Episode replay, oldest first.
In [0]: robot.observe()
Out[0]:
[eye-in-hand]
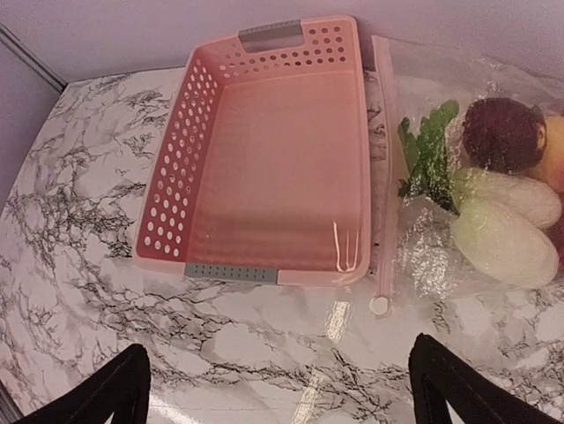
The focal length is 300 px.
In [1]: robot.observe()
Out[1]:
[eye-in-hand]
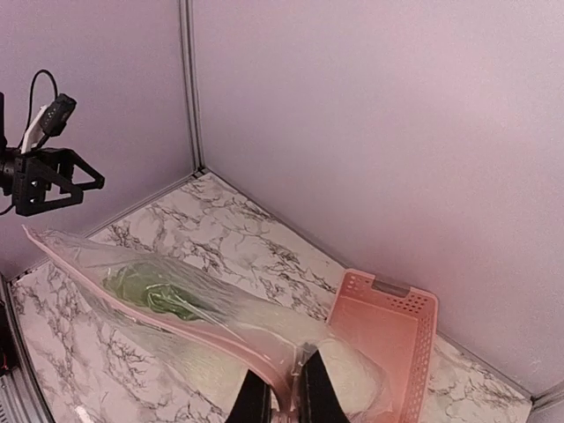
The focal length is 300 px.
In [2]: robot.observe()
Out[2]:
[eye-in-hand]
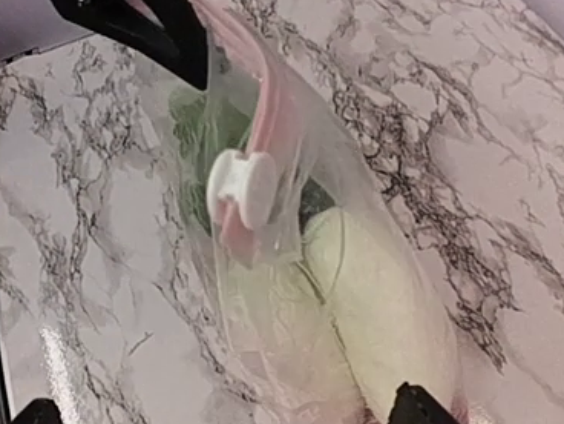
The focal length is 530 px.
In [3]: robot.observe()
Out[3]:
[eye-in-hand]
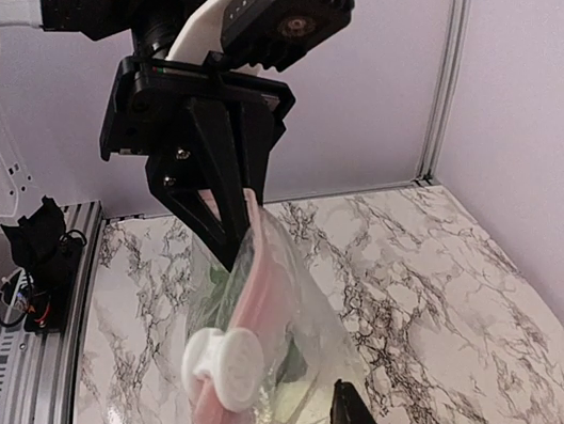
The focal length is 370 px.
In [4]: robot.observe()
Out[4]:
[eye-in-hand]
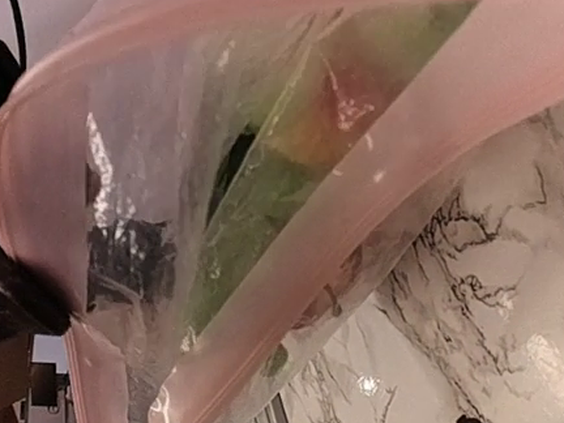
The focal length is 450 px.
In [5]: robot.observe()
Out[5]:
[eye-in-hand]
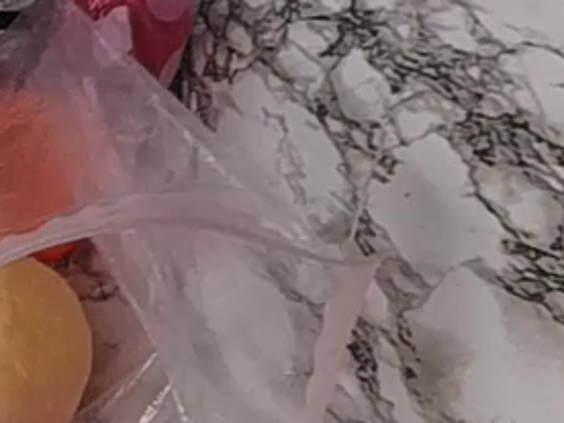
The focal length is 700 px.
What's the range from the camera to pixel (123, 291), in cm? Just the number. 28.5
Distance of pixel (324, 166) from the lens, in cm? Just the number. 28.8
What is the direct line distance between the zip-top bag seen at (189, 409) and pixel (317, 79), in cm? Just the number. 15.1
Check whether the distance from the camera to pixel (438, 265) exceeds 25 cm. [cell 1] Yes
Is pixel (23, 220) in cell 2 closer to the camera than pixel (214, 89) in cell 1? Yes
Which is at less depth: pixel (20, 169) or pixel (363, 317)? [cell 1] pixel (20, 169)
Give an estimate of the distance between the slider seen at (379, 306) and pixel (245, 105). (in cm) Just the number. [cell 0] 29.8
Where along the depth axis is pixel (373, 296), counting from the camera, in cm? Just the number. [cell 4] 24.2
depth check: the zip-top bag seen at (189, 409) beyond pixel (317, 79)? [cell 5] No
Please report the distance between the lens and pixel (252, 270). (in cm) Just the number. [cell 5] 28.0
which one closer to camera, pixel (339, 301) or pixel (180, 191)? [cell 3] pixel (180, 191)
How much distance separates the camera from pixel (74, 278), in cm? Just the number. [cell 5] 29.5
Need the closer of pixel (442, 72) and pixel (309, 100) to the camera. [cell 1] pixel (442, 72)
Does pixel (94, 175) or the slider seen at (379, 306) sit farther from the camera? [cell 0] pixel (94, 175)
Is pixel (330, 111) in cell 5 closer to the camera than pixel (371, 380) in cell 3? Yes
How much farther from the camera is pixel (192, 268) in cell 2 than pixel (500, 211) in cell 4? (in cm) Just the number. 28.4
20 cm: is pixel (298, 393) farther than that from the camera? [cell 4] Yes
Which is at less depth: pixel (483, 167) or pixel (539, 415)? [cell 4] pixel (539, 415)
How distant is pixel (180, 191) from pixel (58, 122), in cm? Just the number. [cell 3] 55.4
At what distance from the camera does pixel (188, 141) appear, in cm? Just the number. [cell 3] 16.2
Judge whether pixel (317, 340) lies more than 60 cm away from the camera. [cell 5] No
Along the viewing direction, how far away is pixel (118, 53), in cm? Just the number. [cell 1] 61.4
